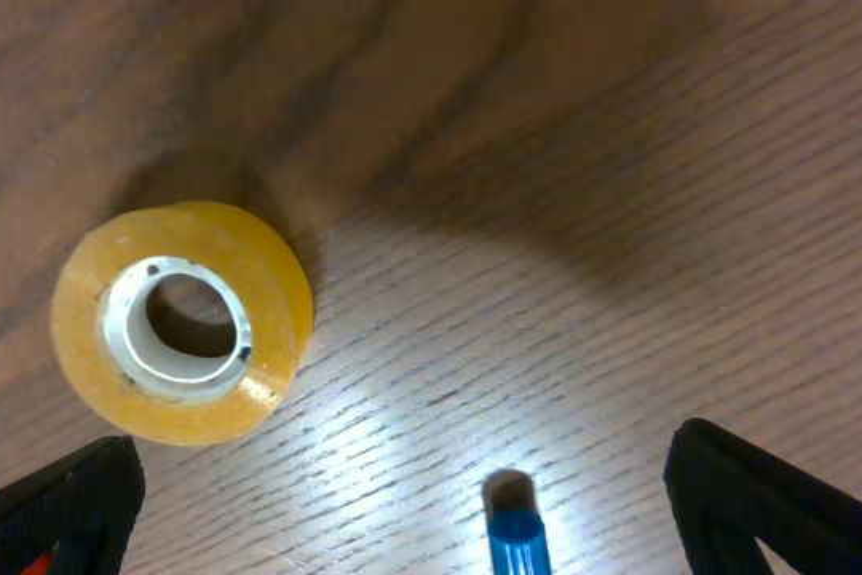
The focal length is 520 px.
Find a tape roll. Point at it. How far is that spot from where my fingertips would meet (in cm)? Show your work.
Where the fingertips would meet: pixel (385, 475), depth ≈ 9.5 cm
Tape roll: pixel (187, 400), depth ≈ 11.8 cm
Forward = object depth - fingertip depth = 11.8 - 9.5 = 2.3 cm
Right of the fingertips ≈ -4.5 cm
Down from the fingertips ≈ -0.9 cm
Total distance = √(forward² + right² + down²) = √(2.3² + (-4.5)² + (-0.9)²) = 5.1 cm
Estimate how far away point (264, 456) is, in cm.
13.9
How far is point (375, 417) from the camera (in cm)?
13.4
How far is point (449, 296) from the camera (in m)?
0.124
